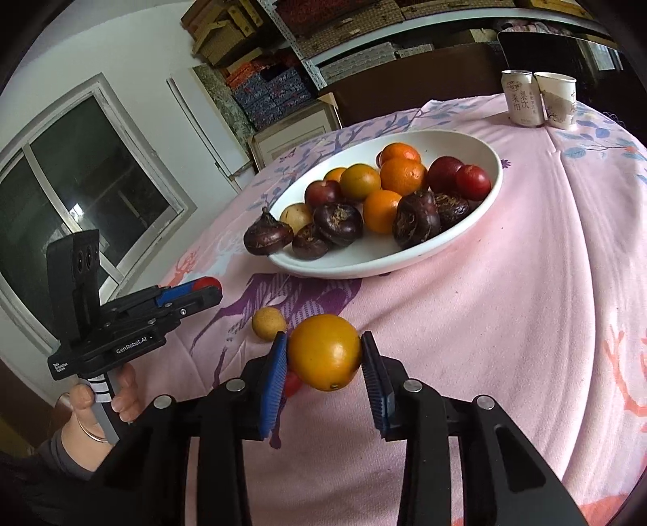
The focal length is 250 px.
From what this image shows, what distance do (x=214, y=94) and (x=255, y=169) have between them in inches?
24.60

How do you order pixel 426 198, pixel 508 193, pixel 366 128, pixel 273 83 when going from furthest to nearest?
pixel 273 83 > pixel 366 128 > pixel 508 193 > pixel 426 198

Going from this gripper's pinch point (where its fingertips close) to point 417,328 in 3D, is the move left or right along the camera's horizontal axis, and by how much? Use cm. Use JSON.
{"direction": "right", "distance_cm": 5.5}

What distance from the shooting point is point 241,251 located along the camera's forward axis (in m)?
0.346

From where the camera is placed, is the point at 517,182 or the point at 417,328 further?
the point at 517,182

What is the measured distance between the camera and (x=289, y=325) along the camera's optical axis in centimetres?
19.9

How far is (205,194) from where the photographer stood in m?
1.278

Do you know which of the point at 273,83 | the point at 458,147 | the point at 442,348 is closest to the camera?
the point at 442,348

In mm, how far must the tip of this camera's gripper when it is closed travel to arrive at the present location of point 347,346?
22

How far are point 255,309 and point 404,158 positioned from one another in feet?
0.660

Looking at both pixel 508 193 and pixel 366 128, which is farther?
pixel 366 128

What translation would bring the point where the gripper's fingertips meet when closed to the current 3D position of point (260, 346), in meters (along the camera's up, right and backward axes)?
(-0.021, -0.054, -0.067)

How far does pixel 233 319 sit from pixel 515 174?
1.075ft

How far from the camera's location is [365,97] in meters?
0.954

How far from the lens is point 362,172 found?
0.200 meters

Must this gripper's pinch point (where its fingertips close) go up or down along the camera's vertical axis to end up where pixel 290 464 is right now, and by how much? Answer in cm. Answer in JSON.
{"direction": "down", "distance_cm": 7.4}

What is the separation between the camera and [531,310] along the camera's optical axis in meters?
0.106

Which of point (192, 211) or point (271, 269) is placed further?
point (192, 211)

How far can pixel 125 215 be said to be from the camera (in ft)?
3.372

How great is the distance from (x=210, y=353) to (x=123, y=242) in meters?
1.307

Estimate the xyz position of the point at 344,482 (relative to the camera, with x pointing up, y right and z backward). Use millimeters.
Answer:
(-106, 10, -95)

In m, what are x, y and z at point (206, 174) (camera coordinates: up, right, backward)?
(0.600, -0.703, -1.264)

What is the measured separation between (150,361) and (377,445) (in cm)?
31.3

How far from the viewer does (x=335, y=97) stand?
3.330 feet

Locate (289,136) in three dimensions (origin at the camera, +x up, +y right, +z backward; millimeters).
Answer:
(775, -198, -1229)

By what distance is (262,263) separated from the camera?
0.952 feet

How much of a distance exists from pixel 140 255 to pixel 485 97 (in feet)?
5.126
